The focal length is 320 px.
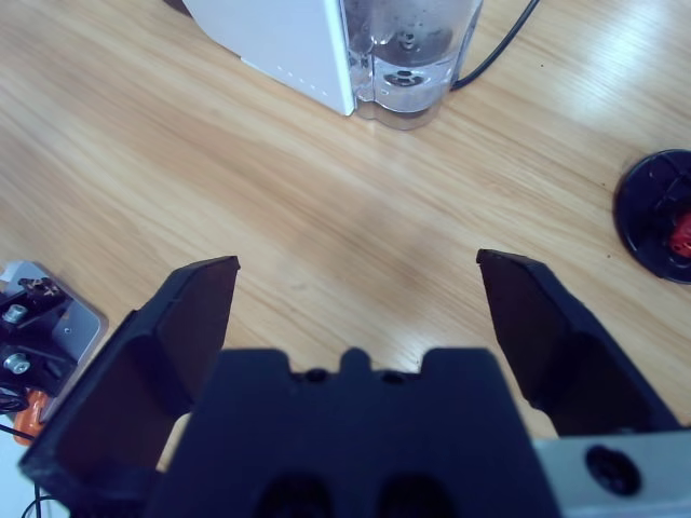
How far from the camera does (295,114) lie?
11.65 inches

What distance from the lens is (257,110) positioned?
300 millimetres

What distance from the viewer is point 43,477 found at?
0.047 meters

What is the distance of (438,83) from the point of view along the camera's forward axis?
239 mm

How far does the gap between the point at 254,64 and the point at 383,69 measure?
0.488ft

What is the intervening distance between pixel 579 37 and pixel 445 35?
18.4 centimetres

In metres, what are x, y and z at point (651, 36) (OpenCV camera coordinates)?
(0.270, -0.217, 0.274)

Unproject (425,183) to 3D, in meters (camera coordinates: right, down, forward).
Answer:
(0.062, -0.078, 0.276)

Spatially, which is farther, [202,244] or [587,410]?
[202,244]

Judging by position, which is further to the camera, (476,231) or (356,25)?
(476,231)

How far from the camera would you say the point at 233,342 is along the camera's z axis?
27.4 centimetres

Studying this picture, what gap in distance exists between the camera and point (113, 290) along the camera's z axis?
0.950ft

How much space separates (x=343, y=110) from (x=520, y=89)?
157 millimetres

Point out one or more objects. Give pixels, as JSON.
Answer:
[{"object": "black cable", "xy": [497, 51]}]

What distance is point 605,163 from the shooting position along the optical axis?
0.265 meters

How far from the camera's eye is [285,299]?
0.899 ft

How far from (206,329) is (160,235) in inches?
9.57

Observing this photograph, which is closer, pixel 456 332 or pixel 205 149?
pixel 456 332
